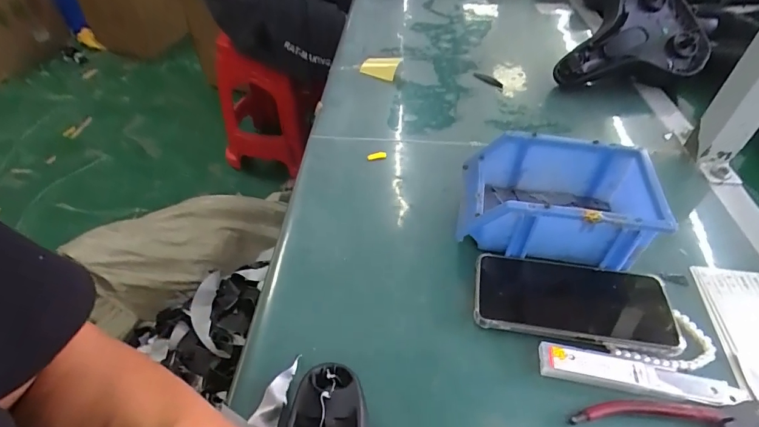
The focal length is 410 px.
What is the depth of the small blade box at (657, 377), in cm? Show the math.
Edge pixels: (539, 357), (750, 400)
Real size ≈ 17.0 cm
Apparent size = sqrt((750 - 539)^2 + (400 - 357)^2) = 215 px
Depth = focal length * real size / apparent size = 410 * 17.0 / 215 = 32.4 cm
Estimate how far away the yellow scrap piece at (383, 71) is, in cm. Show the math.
Edge pixels: (359, 69), (396, 69)
Real size ≈ 6.3 cm
Apparent size = 396 - 359 = 37 px
Depth = focal length * real size / apparent size = 410 * 6.3 / 37 = 69.8 cm
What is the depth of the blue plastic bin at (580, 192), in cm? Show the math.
Edge pixels: (460, 197), (677, 226)
Real size ≈ 22.2 cm
Apparent size = sqrt((677 - 460)^2 + (226 - 197)^2) = 219 px
Depth = focal length * real size / apparent size = 410 * 22.2 / 219 = 41.6 cm
